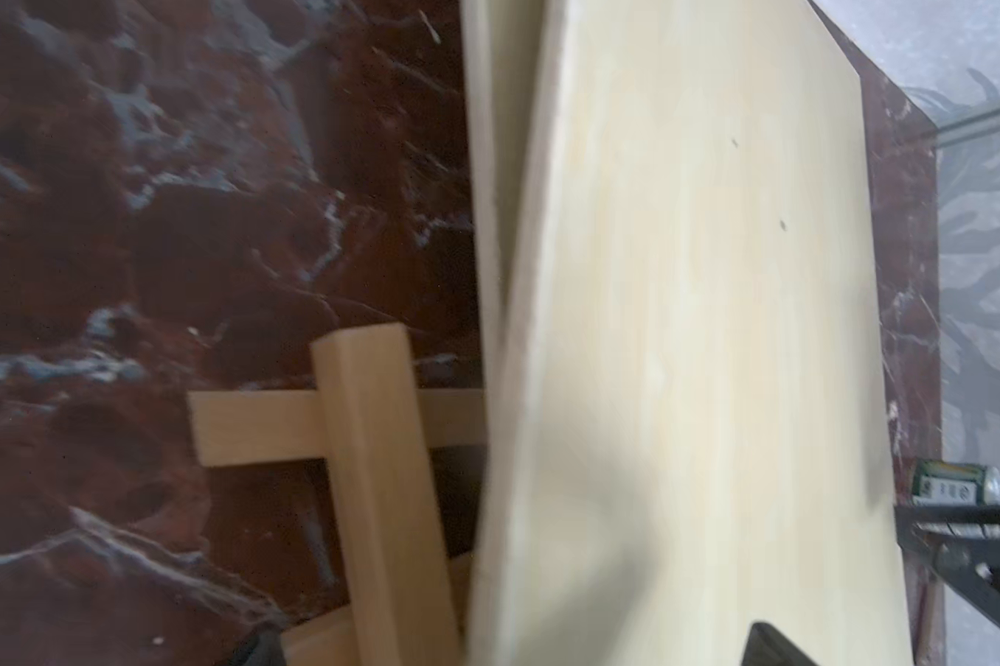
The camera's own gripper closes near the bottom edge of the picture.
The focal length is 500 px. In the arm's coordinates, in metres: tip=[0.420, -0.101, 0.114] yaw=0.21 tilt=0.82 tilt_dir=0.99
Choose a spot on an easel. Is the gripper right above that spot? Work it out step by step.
Easel: at (378, 542)
Spot straight below the gripper: (400, 574)
Error right in the image ≈ -0.006 m
Error up in the image ≈ 0.009 m
Image right, in the arm's axes = (cos(yaw), sin(yaw)) = (cos(0.21), sin(0.21)) = (0.978, 0.208)
Image up, in the arm's axes = (-sin(yaw), cos(yaw)) = (-0.208, 0.978)
Move = error right · image right + error up · image up = -0.006 · (0.978, 0.208) + 0.009 · (-0.208, 0.978) = (-0.008, 0.008) m
Goal = tip + move = (0.420, -0.101) + (-0.008, 0.008) = (0.412, -0.093) m
Distance to move = √((-0.008)² + 0.008²) = 0.011 m
Lined up (within 0.02 m)? 0.011 < 0.02, so yes
